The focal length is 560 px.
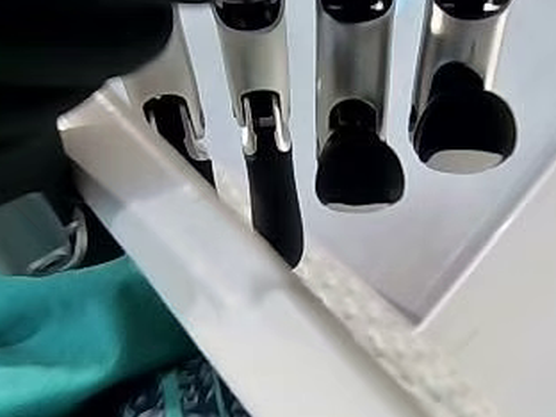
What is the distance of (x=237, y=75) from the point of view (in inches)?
4.45

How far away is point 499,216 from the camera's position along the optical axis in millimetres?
616

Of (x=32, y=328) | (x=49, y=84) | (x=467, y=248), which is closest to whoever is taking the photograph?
(x=49, y=84)

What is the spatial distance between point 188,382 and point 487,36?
0.10 metres

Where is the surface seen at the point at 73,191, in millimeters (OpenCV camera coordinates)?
(-34, -3, 97)

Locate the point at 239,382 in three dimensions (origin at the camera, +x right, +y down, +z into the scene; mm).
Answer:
(-6, 26, 81)

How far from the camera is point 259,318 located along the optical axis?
8.4 centimetres

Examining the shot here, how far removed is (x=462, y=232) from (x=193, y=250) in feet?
1.96

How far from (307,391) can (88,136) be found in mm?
59

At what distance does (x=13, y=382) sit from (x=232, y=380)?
0.229 feet

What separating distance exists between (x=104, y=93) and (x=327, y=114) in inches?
1.82

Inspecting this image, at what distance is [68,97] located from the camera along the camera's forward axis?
7.6 cm

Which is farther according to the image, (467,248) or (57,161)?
(467,248)

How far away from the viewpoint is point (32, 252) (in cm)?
10.0

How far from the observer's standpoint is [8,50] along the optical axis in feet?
0.22

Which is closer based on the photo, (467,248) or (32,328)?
(32,328)

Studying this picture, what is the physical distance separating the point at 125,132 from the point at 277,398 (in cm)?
5.4

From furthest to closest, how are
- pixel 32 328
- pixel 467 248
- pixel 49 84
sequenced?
1. pixel 467 248
2. pixel 32 328
3. pixel 49 84

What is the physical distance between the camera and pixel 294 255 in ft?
0.39

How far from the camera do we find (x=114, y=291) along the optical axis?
12.7 cm

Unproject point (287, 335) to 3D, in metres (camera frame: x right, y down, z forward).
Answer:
(0.001, 0.019, 0.082)

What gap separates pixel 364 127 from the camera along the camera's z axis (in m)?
0.12
